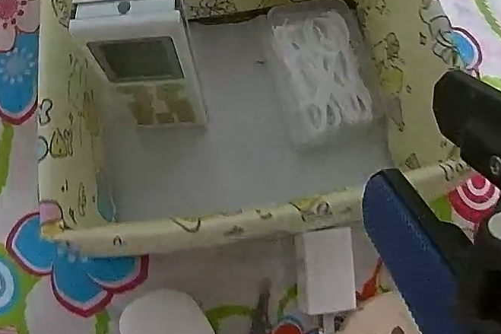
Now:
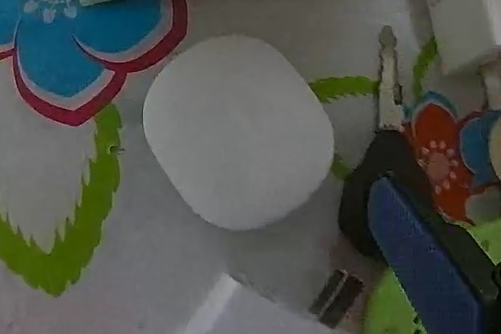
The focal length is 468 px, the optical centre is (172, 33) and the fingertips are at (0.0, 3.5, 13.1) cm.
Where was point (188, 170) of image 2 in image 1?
out of view
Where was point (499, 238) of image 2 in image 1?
out of view
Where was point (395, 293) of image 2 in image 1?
out of view
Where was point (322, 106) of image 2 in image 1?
[212, 328]
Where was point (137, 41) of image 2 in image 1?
[120, 278]
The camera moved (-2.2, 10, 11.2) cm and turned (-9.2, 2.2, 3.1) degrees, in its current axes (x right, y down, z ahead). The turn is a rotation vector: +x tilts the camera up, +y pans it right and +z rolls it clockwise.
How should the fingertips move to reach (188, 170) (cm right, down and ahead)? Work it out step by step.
Same point in image 1: out of view, so can't triangulate
Estimated depth ≈ 12.2 cm
Right of the camera = (x − centre x) × depth / focal length = (188 − 172) × 12.2 / 468 = 0.4 cm
Down from the camera = (y − centre y) × depth / focal length = (170 − 33) × 12.2 / 468 = 3.6 cm
Offset = (right, down, depth) − fingertips = (0.4, 3.6, 12.2) − (0.0, 3.5, 13.1) = (0.4, 0.1, -0.9) cm
Would closing now pinch that exact spot? yes
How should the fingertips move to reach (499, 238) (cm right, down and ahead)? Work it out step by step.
Same point in image 1: out of view, so can't triangulate
Estimated depth ≈ 11.2 cm
Right of the camera ≈ 10.5 cm
Down from the camera ≈ 6.6 cm
Offset = (right, down, depth) − fingertips = (10.5, 6.6, 11.2) − (0.0, 3.5, 13.1) = (10.5, 3.1, -1.9) cm
Would closing now pinch that exact spot? no
